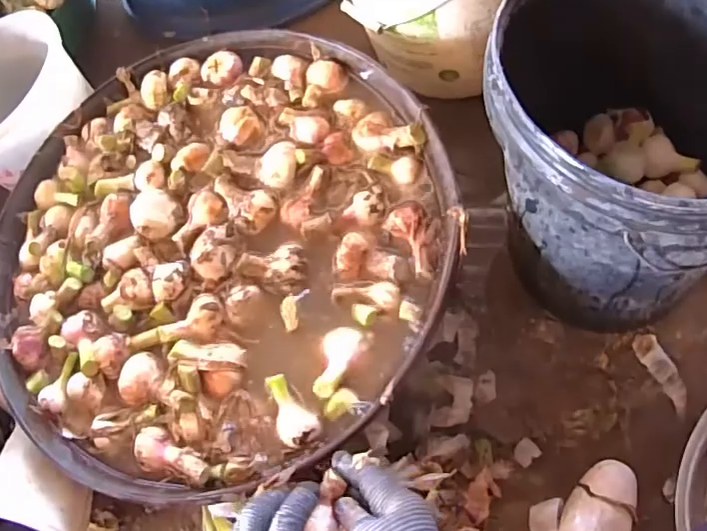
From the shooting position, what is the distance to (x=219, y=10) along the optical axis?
97.7 centimetres

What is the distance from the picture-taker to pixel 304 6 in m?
0.98

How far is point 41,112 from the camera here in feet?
2.63

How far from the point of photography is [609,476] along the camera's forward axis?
65.3cm

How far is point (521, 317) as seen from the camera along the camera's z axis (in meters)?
0.78

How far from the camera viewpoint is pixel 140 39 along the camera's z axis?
3.802ft

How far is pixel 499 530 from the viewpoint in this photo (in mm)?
685

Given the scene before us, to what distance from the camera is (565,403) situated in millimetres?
731
